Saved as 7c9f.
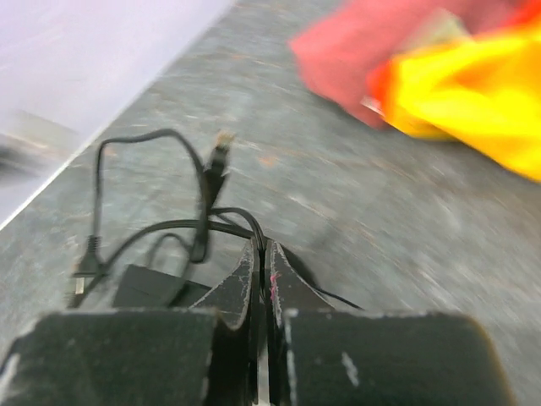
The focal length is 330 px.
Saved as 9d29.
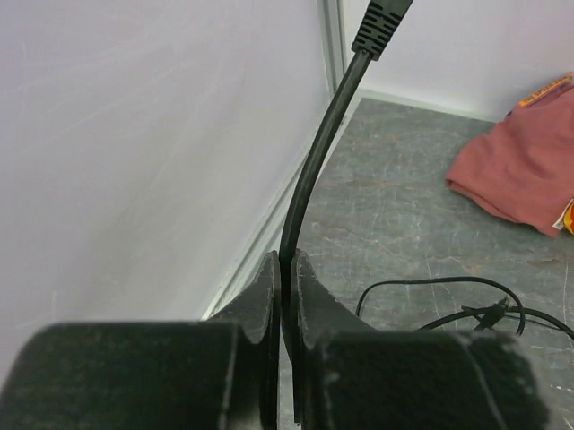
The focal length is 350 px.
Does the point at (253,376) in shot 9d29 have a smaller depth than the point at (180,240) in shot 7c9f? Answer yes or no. yes
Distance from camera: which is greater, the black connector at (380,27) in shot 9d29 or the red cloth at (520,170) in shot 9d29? the red cloth
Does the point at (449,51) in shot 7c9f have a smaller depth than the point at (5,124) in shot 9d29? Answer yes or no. yes
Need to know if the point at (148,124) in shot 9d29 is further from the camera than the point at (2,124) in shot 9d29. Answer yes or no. yes
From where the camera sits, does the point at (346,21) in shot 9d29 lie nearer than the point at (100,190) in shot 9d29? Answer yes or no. no
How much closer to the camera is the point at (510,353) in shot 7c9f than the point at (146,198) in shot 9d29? 19.0 cm
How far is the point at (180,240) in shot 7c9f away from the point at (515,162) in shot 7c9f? 27.6 cm
